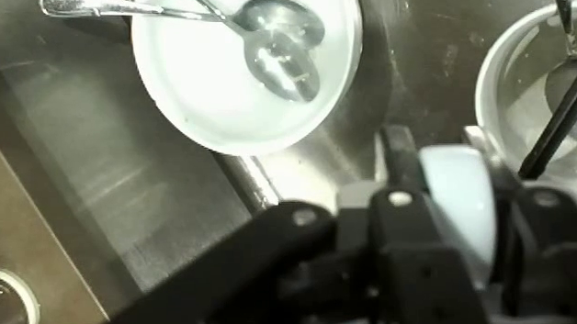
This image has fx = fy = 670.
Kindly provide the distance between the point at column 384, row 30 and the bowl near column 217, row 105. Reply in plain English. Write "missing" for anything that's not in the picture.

Around 132 millimetres, point to point.

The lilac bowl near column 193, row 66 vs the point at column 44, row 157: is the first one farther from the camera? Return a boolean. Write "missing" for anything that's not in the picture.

missing

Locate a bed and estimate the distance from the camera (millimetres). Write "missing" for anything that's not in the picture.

missing

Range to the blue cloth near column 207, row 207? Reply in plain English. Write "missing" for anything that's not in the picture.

missing

